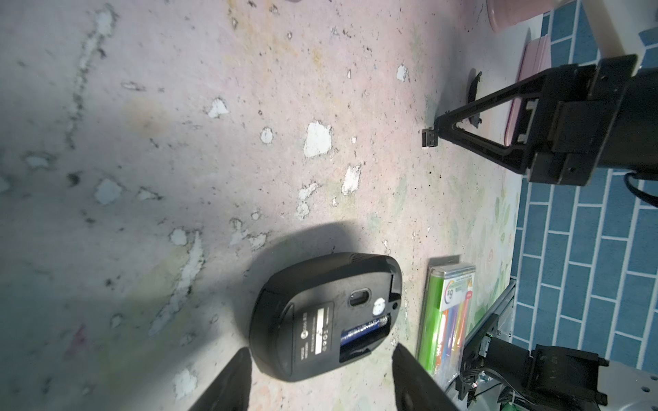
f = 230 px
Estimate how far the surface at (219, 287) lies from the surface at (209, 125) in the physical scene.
Estimated: 6.4 cm.
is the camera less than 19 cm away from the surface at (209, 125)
Yes
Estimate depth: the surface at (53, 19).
Approximately 6.3 cm.
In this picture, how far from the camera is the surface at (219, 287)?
Its depth is about 10.2 cm.
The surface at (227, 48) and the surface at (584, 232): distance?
Estimated: 75.2 cm.
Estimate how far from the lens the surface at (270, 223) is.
Its depth is about 11.4 cm.
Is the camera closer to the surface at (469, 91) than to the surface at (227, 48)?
No
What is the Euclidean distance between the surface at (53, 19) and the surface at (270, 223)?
Around 8.8 cm, point to point.
